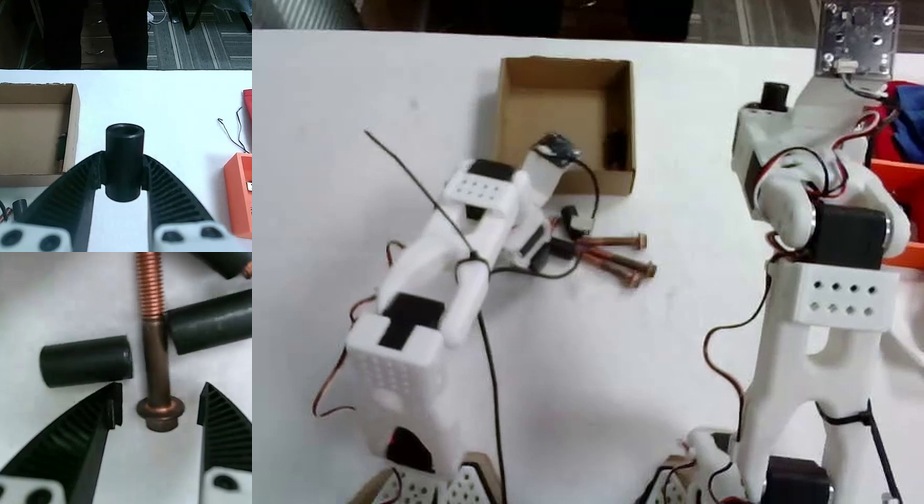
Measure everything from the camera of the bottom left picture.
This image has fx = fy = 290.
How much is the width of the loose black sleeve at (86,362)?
0.7 in
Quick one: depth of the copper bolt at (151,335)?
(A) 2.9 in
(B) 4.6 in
B
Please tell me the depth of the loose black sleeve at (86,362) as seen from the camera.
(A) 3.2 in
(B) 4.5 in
B
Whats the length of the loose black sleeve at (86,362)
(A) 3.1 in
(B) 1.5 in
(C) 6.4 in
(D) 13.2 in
B
